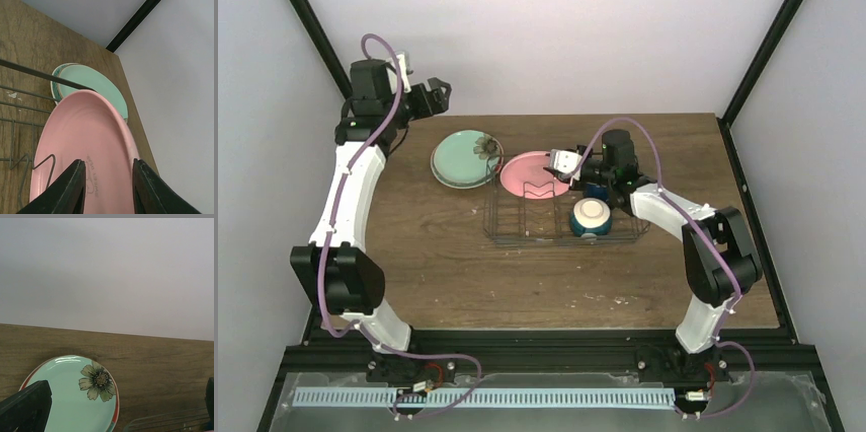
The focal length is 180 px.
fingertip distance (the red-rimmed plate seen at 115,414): 0.337 m
